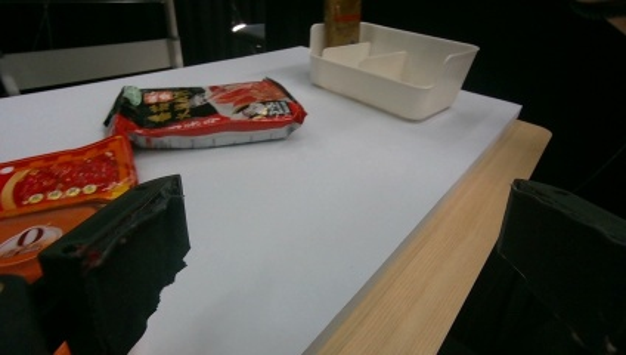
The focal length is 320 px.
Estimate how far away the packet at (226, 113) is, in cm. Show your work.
Actual size ≈ 21.9 cm
Opposite edges: (105, 120), (302, 109)
Apparent size = √((302 − 105)² + (120 − 109)²) = 197 px
Depth = focal length × actual size ÷ apparent size = 320 × 21.9 ÷ 197 = 35.6 cm
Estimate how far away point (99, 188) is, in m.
0.26
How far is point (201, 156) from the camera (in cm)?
32.7
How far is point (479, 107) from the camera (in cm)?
52.4
